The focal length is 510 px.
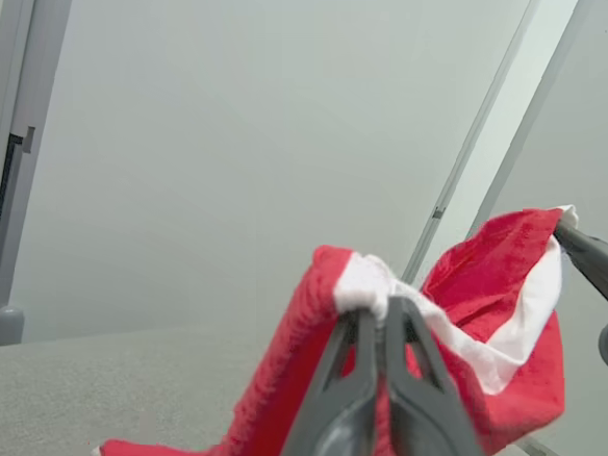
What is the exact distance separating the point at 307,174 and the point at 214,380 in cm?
56.5

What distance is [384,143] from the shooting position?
3.849 feet

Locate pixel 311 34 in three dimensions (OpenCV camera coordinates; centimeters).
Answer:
(1.8, -33.2, 92.1)

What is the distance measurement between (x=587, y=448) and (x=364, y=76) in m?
0.836

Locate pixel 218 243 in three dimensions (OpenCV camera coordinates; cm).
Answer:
(-15.3, 3.0, 98.0)

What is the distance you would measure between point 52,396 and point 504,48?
4.302 ft

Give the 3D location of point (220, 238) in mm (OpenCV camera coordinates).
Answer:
(-149, 22, 979)

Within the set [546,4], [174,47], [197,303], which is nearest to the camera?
[174,47]

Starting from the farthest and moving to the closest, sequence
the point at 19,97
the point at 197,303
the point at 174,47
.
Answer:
the point at 197,303
the point at 174,47
the point at 19,97

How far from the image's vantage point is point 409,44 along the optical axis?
3.579ft

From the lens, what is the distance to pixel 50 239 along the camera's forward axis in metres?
0.782

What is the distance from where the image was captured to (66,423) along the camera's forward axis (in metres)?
0.444

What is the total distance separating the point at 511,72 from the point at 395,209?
49.2 centimetres

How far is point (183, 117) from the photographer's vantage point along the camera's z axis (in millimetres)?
835

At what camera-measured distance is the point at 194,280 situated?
3.216ft

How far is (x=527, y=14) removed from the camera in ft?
4.303

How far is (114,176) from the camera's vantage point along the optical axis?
80.3 cm

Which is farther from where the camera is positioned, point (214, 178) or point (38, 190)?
point (214, 178)

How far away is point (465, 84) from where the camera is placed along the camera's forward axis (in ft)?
4.215

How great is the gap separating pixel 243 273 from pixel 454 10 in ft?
2.428

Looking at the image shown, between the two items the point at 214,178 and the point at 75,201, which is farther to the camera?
the point at 214,178

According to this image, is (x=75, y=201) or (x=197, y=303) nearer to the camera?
(x=75, y=201)

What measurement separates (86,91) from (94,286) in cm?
30.2
